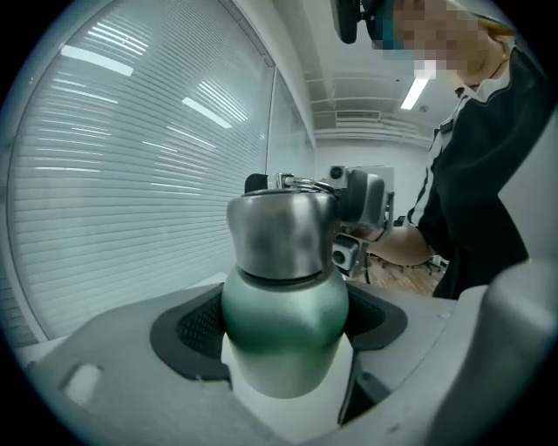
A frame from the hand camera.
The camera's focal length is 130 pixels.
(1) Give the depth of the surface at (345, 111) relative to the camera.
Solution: 202.7 centimeters
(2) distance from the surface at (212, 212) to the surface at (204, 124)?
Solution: 37.8 centimeters
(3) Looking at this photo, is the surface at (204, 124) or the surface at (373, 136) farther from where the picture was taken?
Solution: the surface at (373, 136)
